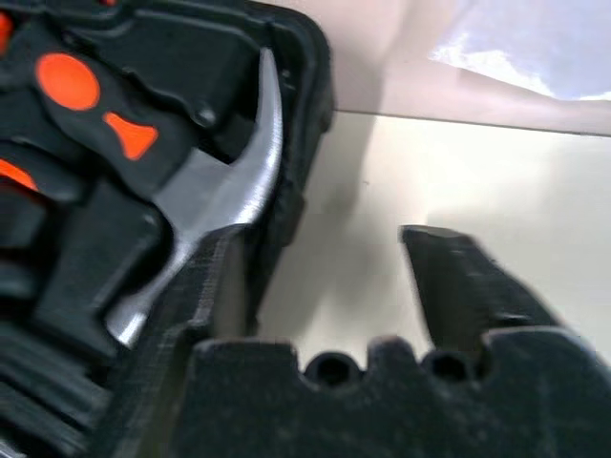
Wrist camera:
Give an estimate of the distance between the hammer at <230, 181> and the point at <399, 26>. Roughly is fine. Roughly 9 cm.
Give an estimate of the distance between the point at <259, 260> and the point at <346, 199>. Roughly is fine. Roughly 4 cm.
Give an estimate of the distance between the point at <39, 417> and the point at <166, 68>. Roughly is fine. Roughly 12 cm.
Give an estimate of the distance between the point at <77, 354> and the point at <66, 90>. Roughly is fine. Roughly 9 cm.
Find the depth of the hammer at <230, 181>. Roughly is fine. Roughly 12 cm.
